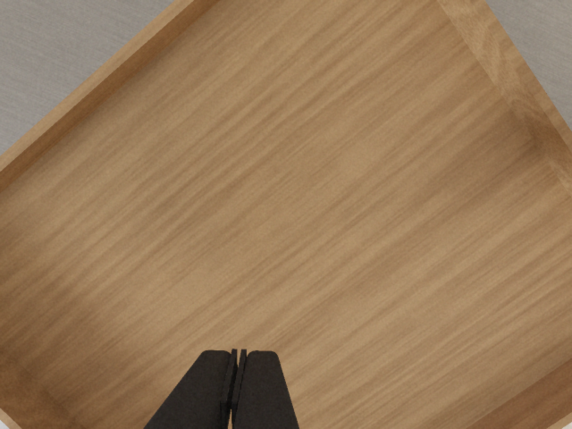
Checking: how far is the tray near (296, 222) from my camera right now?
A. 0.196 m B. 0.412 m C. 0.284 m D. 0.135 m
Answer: D
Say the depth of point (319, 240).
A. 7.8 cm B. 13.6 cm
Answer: B
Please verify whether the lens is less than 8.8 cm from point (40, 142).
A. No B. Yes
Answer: A
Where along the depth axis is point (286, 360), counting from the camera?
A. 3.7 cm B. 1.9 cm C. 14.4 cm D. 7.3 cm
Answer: C
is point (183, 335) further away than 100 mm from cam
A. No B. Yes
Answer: B
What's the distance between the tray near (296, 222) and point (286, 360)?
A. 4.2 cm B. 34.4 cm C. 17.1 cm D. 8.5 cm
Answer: A
